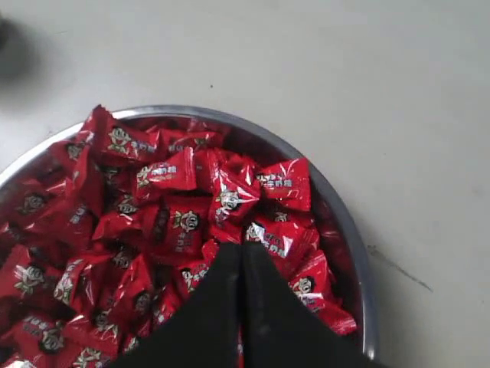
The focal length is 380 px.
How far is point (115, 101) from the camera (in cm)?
28.7
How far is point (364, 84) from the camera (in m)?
0.282
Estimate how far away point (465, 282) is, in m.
0.221
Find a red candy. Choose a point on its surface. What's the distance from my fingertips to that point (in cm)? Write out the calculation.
Where the fingertips would meet: pixel (242, 268), depth ≈ 12.0 cm
Red candy: pixel (285, 180), depth ≈ 21.2 cm
Forward = object depth − fingertip depth = 21.2 − 12.0 = 9.2 cm
Right of the fingertips ≈ 2.4 cm
Down from the fingertips ≈ -2.5 cm
Total distance = √(forward² + right² + down²) = √(9.2² + 2.4² + (-2.5)²) = 9.8 cm
